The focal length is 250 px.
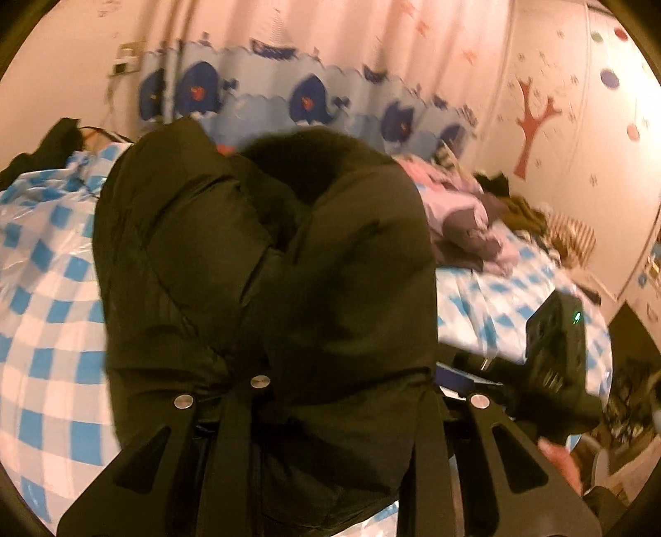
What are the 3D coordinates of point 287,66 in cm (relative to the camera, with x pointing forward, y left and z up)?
(73.0, 15.3, 77.0)

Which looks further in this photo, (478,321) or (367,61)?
(367,61)

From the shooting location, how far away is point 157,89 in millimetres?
608

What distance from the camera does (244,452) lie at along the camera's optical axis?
5.1cm

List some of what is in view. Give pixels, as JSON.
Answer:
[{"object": "dark puffy jacket", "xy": [265, 298]}, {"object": "bed", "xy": [46, 331]}]

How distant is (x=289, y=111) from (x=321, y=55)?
27.7 cm

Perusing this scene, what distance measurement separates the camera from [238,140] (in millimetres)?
853

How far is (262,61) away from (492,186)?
1.442 m

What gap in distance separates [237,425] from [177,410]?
0.022 m

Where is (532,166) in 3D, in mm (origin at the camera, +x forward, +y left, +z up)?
(1068, -1222, 621)

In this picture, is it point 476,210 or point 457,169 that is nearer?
point 476,210

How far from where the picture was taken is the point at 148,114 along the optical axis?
2.148 ft

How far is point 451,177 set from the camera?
1031 millimetres

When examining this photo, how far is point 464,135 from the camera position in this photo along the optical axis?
1226mm

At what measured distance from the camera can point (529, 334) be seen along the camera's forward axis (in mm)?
196

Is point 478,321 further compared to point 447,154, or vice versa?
point 447,154

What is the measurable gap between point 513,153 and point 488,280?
3.941 ft

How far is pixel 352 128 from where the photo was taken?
0.974 meters
